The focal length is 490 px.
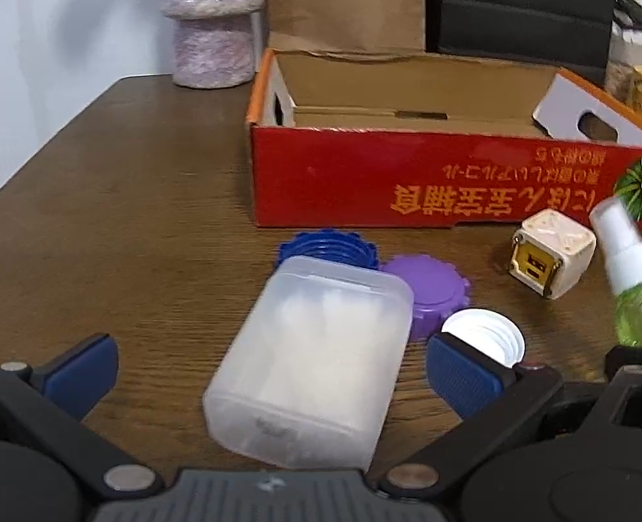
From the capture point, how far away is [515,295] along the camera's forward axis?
0.27 meters

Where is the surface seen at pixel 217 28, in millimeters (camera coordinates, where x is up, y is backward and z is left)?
(281, -528, 122)

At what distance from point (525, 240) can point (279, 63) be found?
1.037 feet

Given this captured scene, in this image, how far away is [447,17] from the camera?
1.719ft

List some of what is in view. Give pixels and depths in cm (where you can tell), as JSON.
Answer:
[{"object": "frosted plastic container", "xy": [316, 369], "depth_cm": 17.3}, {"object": "cream cube", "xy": [549, 252], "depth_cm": 25.3}, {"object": "white cap", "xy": [487, 333], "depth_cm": 21.9}, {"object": "purple cap", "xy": [426, 291], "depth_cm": 24.2}, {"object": "blue cap", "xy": [325, 249]}, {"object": "red box", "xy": [458, 187], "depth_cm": 30.1}]

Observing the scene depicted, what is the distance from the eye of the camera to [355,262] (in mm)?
259

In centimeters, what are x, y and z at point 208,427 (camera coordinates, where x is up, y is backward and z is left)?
(-6.5, -17.6, 4.2)

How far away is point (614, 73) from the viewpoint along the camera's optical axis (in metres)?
0.57

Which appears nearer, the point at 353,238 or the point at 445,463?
the point at 445,463

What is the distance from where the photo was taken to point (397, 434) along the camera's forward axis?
196mm

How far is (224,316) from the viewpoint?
250 mm

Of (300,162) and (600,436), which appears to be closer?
(600,436)

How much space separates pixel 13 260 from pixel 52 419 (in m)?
0.26

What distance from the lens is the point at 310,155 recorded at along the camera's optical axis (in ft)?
0.93

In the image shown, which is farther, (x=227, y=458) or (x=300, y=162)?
(x=300, y=162)

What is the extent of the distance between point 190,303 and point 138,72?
54.9 cm

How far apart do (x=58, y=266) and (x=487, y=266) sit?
269mm

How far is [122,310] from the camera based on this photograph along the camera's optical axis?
0.811 ft
